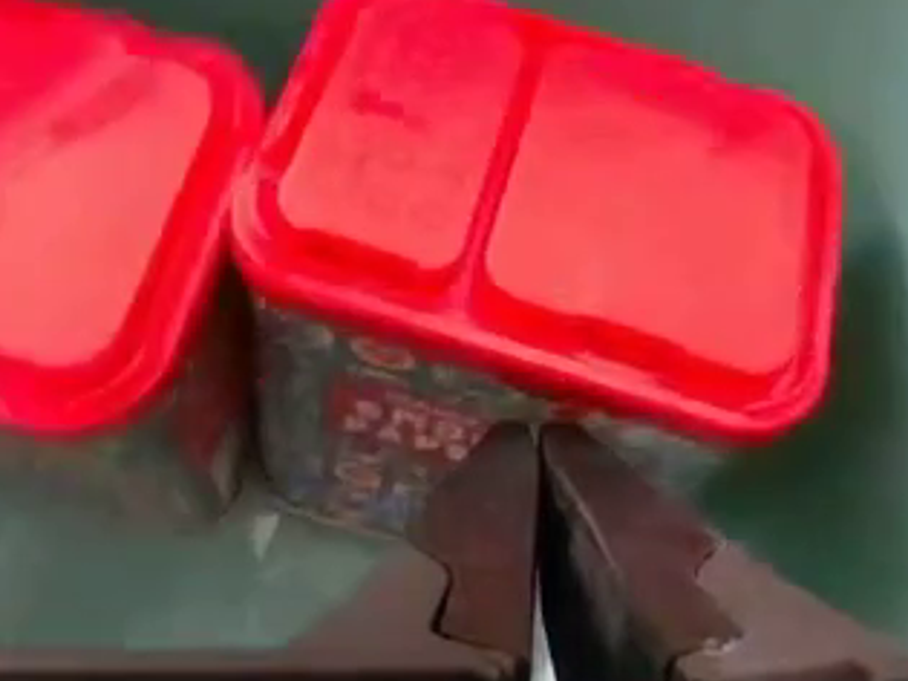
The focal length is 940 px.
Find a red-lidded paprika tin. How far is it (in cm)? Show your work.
Location: (537, 212)
Endpoints: (237, 253), (837, 253)
Apparent size = 837 - 237 = 600 px
Physical size ≈ 6.3 cm
Distance from the camera = focal length * physical size / apparent size = 940 * 6.3 / 600 = 9.9 cm
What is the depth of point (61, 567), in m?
0.16
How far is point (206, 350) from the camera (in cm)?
10.4
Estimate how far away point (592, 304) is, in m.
0.09
